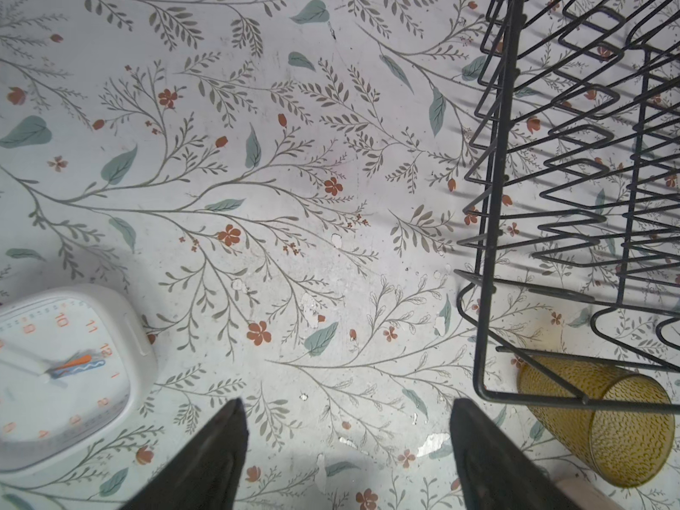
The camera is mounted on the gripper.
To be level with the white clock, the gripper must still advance 2.4 in.
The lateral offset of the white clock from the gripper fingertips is 7.0 in to the left.
